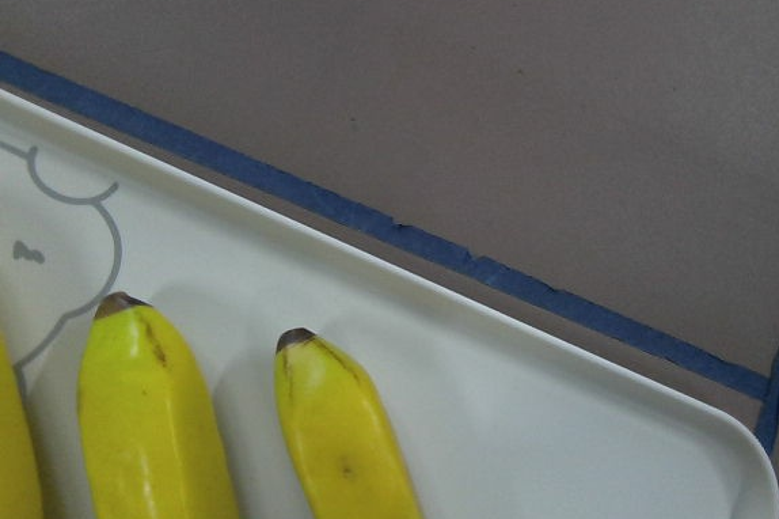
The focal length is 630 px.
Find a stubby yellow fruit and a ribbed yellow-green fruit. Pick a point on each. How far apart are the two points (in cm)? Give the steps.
Stubby yellow fruit: at (29, 518), depth ≈ 18.1 cm
Ribbed yellow-green fruit: at (345, 453), depth ≈ 18.8 cm
Gap in the image plane ≈ 9.2 cm
Depth gap = 18.8 − 18.1 = 0.7 cm
Straight-line distance = √(gap in the image plane² + depth gap²) = √(9.2² + 0.7²) = 9.2 cm
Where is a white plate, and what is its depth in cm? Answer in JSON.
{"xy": [544, 450], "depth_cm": 22.7}
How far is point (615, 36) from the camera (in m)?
0.265
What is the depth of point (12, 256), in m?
0.207
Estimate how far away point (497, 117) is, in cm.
24.9
